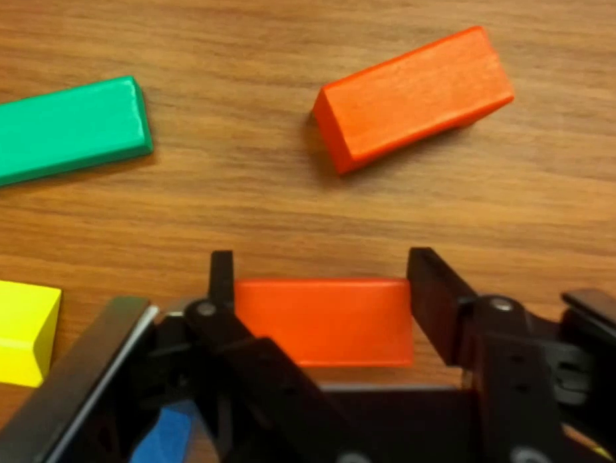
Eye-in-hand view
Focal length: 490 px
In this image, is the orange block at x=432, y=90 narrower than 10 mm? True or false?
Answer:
False
